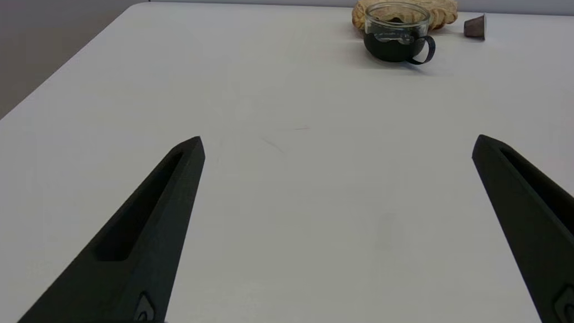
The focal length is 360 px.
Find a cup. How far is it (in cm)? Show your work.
Position in the image: (396, 38)
Endpoints: (365, 30), (426, 34)
Apparent size = sqrt((426 - 365)**2 + (34 - 30)**2) = 61 px
Physical size ~ 7.1 cm
Distance = focal length * physical size / apparent size = 360 * 7.1 / 61 = 41.9 cm
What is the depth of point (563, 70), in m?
0.441
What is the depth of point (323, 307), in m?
0.203
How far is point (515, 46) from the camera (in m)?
0.492
